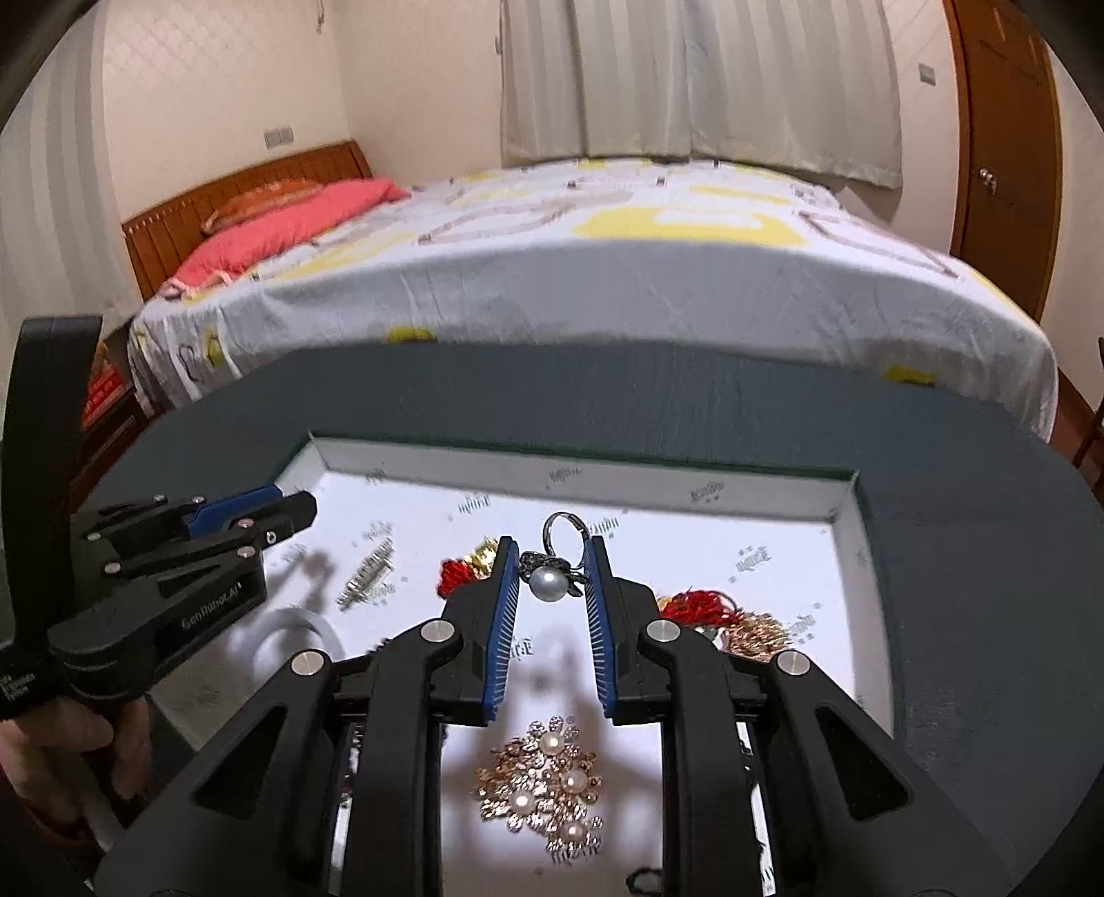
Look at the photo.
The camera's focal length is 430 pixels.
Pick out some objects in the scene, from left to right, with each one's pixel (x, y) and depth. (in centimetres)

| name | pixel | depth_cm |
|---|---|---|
| red pillow | [226, 256] | 84.4 |
| orange pillow | [252, 204] | 94.0 |
| silver hair clip | [376, 565] | 20.7 |
| red tassel jewelry | [476, 566] | 19.8 |
| bed | [748, 260] | 33.9 |
| gold chain jewelry | [756, 637] | 15.1 |
| white box | [794, 548] | 18.1 |

